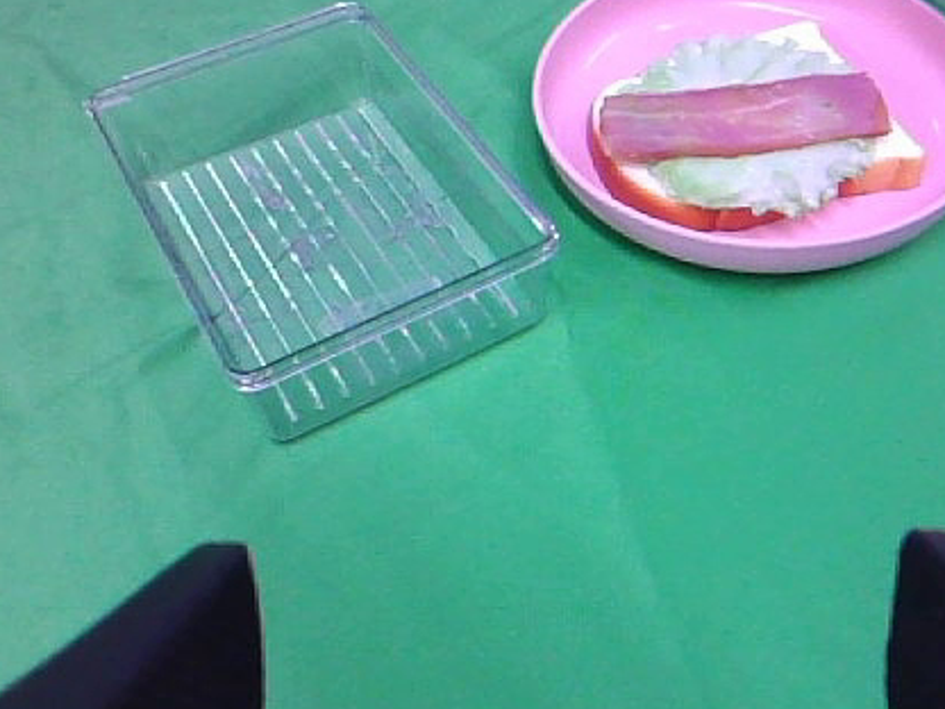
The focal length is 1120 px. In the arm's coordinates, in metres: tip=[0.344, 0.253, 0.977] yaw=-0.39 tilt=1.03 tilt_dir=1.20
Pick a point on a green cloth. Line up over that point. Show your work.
Green cloth: at (578, 580)
Going straight down, the gripper lands: below the image
Gap right in the image ≈ 0.003 m
Gap up in the image ≈ 0.122 m
Image right, in the arm's axes = (cos(yaw), sin(yaw)) = (cos(-0.39), sin(-0.39)) = (0.925, -0.380)
Image up, in the arm's axes = (-sin(yaw), cos(yaw)) = (0.380, 0.925)
Move = gap right × image right + gap up × image up = 0.003 × (0.925, -0.380) + 0.122 × (0.380, 0.925) = (0.049, 0.112) m
Goal = tip + move = (0.344, 0.253) + (0.049, 0.112) = (0.393, 0.365) m
Distance to move = √(0.049² + 0.112²) = 0.122 m
Already lined up (within 0.02 m)? 0.122 ≥ 0.02, so no
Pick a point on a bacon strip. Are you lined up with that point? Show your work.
Bacon strip: at (748, 119)
Going straight down, the gripper lands: below the image
Gap right in the image ≈ 0.079 m
Gap up in the image ≈ 0.330 m
Image right, in the arm's axes = (cos(yaw), sin(yaw)) = (cos(-0.39), sin(-0.39)) = (0.925, -0.380)
Image up, in the arm's axes = (-sin(yaw), cos(yaw)) = (0.380, 0.925)
Move = gap right × image right + gap up × image up = 0.079 × (0.925, -0.380) + 0.330 × (0.380, 0.925) = (0.198, 0.275) m
Goal = tip + move = (0.344, 0.253) + (0.198, 0.275) = (0.542, 0.528) m
Distance to move = √(0.198² + 0.275²) = 0.339 m
Lined up (within 0.02 m)? 0.339 ≥ 0.02, so no
